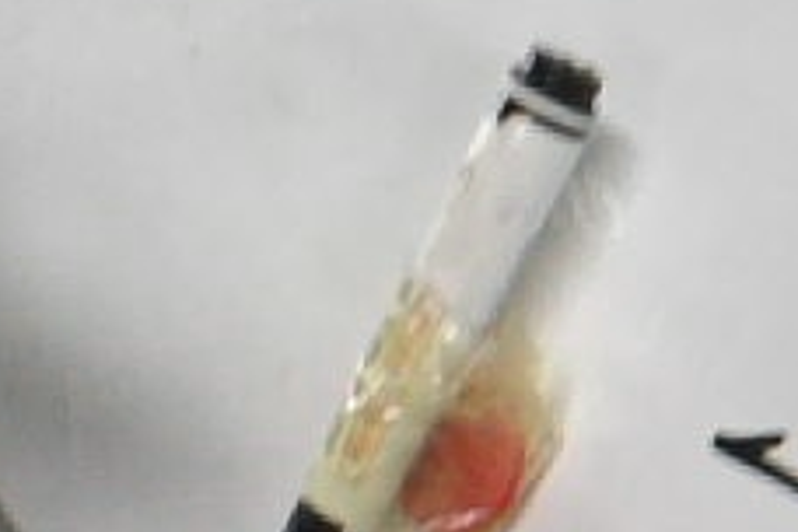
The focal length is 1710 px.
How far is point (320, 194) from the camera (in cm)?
32.8
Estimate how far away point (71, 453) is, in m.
0.370
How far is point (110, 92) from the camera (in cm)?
38.1
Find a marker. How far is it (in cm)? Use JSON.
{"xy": [526, 155], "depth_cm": 26.7}
